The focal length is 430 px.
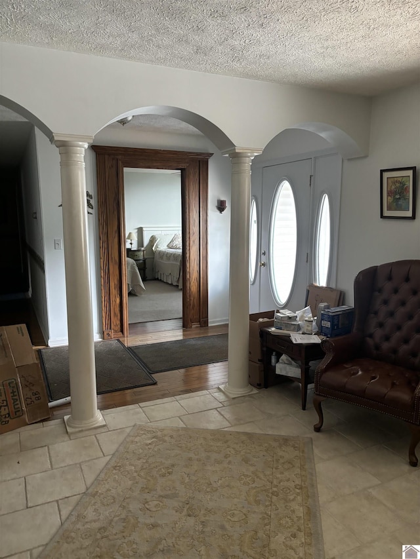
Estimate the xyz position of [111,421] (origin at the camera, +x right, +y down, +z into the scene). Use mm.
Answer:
(-733, 1053, 3205)

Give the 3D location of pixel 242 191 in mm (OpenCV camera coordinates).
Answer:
(262, -710, 3482)

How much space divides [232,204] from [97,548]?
253 cm

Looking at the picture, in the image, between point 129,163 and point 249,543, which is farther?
point 129,163

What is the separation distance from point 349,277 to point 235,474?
222 cm

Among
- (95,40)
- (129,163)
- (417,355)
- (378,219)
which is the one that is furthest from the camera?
(129,163)

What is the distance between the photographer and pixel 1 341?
325 cm

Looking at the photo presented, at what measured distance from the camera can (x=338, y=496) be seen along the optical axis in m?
2.35

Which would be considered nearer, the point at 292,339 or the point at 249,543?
the point at 249,543

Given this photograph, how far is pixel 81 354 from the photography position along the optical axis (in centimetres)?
304

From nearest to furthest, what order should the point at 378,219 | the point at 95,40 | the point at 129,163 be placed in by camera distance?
the point at 95,40, the point at 378,219, the point at 129,163

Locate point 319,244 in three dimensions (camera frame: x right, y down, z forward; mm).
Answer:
(1140, -361, 4477)

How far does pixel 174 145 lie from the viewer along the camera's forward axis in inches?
216

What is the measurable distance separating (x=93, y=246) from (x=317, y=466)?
3.65 meters

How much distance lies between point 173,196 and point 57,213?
17.7ft

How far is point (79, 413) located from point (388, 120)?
3393mm

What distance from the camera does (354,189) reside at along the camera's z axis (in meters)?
3.96

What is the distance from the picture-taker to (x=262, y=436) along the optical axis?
297cm

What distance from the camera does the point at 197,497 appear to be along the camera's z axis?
233cm

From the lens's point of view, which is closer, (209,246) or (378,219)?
(378,219)

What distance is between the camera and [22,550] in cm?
198

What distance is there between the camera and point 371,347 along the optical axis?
3.35 m

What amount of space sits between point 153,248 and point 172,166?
4.47 metres
